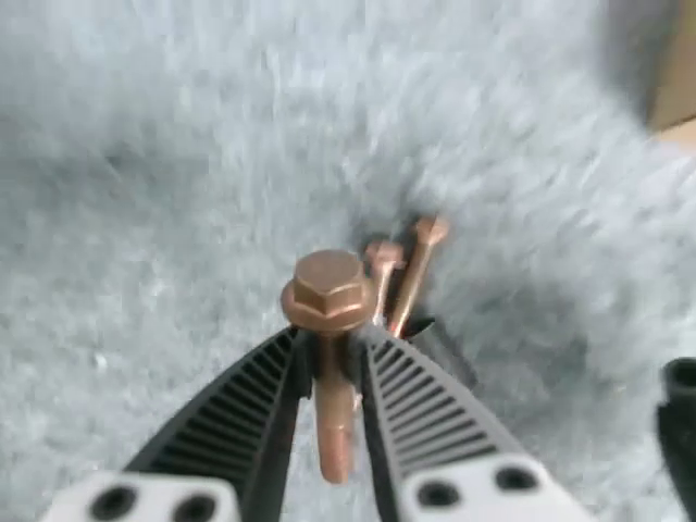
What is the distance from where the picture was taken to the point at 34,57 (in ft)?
0.691

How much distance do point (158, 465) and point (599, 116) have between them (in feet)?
0.755

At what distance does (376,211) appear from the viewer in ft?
0.720

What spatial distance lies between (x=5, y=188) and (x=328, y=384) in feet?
0.581

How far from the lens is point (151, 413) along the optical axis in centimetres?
20.9

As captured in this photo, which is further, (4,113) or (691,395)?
(4,113)

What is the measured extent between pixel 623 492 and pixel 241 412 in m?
0.207

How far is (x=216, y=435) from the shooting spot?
0.296 feet

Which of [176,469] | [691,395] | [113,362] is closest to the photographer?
[176,469]

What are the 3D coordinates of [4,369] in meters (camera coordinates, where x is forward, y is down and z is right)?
(0.207, 0.046, -0.145)

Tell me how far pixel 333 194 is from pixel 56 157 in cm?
12.0

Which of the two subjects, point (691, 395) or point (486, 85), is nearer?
point (691, 395)

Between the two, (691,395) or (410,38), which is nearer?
(691,395)

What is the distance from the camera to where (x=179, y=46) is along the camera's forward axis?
214 millimetres

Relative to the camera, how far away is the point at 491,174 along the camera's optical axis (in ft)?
0.732

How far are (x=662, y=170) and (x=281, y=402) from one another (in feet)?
0.711

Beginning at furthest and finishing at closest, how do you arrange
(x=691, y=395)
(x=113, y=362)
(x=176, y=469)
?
1. (x=113, y=362)
2. (x=691, y=395)
3. (x=176, y=469)

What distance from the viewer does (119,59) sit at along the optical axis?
213mm

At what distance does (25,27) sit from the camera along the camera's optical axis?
0.690 ft

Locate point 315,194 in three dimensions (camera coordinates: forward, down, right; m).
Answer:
(0.218, -0.030, -0.014)

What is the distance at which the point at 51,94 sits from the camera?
211 mm

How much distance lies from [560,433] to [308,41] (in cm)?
20.8

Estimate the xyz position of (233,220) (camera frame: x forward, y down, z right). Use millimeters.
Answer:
(215, -18, -50)
